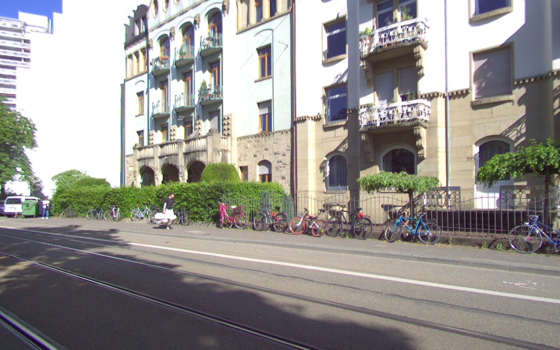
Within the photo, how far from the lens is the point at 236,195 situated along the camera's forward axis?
16.8 metres

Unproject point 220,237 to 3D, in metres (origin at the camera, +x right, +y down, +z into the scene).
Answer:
(-2.12, 2.19, 12.75)

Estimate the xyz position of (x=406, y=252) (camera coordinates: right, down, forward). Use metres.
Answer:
(3.20, 1.92, 9.09)

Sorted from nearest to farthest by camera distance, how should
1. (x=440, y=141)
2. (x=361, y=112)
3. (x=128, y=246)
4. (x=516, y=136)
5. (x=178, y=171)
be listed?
(x=128, y=246)
(x=516, y=136)
(x=440, y=141)
(x=361, y=112)
(x=178, y=171)

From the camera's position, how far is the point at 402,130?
16.8 meters

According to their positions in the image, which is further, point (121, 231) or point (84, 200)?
point (84, 200)

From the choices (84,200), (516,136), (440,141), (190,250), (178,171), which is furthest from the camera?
(178,171)

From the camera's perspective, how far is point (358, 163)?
60.9 ft

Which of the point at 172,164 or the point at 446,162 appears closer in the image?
the point at 446,162

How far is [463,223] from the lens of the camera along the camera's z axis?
12.1 meters

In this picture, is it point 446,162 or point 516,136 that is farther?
point 446,162

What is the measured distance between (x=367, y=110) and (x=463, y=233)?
761 centimetres

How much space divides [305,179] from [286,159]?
200 centimetres

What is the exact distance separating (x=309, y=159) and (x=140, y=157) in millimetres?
14707

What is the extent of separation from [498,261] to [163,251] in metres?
8.34

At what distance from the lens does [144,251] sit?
10.1 metres

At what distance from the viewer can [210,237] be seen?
1311cm

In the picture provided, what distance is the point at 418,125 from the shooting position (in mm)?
15595

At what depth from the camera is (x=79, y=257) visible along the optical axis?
9.10 metres

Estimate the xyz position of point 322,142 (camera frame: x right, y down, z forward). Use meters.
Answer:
(2.37, -1.73, 20.04)

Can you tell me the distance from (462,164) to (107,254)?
14.1 metres

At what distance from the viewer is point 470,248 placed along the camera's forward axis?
30.7 feet

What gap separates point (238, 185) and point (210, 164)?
6.28m
